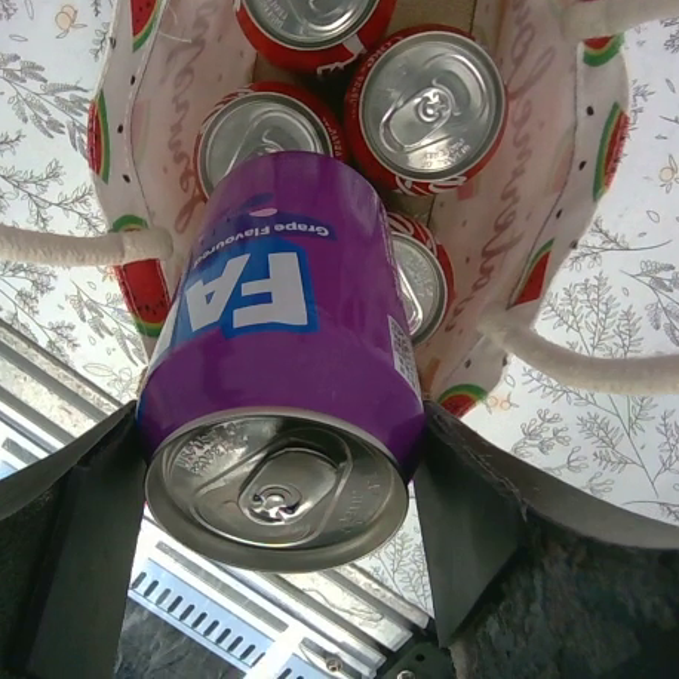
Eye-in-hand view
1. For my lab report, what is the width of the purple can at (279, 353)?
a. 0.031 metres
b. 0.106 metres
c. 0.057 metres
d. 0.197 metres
c
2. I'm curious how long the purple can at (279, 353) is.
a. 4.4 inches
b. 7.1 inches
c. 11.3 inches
a
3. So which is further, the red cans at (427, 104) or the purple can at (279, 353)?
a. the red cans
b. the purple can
a
